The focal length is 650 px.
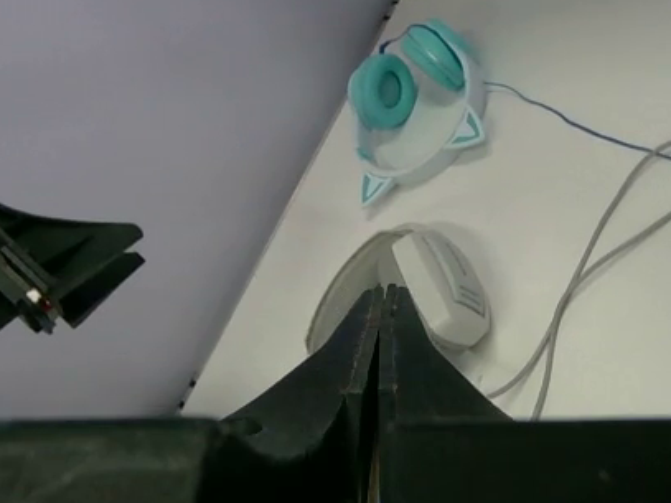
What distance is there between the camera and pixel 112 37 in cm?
80.7

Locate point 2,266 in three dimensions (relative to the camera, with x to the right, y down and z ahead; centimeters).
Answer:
(-23.4, 1.0, 48.8)

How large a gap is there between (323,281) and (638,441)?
723 mm

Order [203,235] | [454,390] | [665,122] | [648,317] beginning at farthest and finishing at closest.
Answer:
[203,235]
[665,122]
[648,317]
[454,390]

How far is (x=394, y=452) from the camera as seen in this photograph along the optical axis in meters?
0.033

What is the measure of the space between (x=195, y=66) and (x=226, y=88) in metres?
0.049

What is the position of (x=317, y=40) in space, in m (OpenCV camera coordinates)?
(-0.026, -0.309, 0.946)

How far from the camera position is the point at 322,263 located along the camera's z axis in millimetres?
770

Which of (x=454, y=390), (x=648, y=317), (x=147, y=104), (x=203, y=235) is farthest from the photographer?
(x=203, y=235)

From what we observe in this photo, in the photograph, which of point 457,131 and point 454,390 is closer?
point 454,390

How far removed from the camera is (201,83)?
0.871 meters

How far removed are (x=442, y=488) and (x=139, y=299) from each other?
88.4cm

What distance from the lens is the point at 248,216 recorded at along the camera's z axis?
93.6 cm

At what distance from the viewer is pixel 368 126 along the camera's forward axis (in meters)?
0.768

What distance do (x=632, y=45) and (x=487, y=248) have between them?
0.227m

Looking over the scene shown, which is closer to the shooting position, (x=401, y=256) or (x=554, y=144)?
(x=401, y=256)

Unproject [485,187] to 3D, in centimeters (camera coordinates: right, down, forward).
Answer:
(14.5, -6.2, 61.9)

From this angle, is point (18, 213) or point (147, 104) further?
point (147, 104)

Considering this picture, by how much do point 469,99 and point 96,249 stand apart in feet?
1.226

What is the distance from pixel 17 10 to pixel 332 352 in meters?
0.793

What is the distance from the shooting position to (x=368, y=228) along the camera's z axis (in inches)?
28.83

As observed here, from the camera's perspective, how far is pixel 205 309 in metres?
0.925

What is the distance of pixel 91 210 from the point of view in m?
0.829
